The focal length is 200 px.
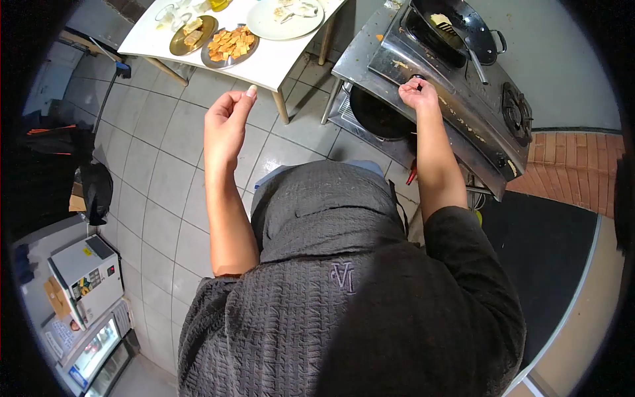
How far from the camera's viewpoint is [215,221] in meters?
0.274

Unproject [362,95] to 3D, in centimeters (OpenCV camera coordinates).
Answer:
(23.9, -62.6, 103.3)

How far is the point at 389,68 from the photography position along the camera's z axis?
438 millimetres

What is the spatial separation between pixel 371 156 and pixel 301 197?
41.55 inches

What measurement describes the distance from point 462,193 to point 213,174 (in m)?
0.403

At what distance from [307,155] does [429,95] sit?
3.364 ft

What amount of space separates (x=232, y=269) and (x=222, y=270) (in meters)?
0.021

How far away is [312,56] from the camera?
1.155m

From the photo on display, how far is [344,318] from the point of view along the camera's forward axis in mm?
172

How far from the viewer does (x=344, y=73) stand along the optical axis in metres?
0.496

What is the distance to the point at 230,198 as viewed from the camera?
0.915 ft

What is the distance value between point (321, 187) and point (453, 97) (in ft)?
1.533

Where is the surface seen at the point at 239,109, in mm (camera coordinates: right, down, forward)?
(-106, -124, 230)

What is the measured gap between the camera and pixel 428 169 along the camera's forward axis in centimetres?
33.3

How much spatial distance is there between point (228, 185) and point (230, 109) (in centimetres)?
11.4

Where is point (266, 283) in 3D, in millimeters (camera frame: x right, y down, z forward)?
(-61, 89, 213)

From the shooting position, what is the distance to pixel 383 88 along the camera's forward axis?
1.678 ft

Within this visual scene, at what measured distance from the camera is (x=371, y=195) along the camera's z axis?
1.187 ft
